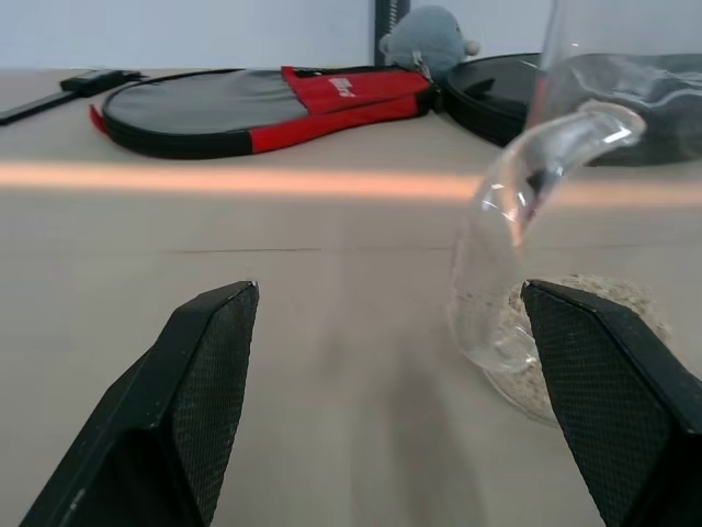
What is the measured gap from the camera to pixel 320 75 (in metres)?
0.404

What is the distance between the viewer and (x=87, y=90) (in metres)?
0.427

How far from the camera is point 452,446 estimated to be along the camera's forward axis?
0.410 feet

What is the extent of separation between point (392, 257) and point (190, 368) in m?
0.143

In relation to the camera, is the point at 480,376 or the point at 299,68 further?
the point at 299,68

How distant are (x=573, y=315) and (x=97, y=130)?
1.267ft

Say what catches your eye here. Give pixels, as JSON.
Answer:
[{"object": "glass mug", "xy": [490, 264]}]

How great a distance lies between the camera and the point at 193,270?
194 mm

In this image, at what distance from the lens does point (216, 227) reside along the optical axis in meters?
0.224

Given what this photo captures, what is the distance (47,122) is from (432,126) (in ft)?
1.083

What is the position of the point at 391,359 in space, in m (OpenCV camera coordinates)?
(0.013, 0.033, 0.150)

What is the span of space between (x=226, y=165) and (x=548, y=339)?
24.7 cm

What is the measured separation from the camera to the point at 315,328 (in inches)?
6.40

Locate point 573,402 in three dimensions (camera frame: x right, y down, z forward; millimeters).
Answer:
(41, 26, 80)

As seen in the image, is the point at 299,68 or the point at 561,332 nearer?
the point at 561,332

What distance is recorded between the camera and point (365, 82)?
1.224 ft

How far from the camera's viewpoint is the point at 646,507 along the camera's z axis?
0.061m

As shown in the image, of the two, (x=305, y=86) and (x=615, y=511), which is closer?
(x=615, y=511)
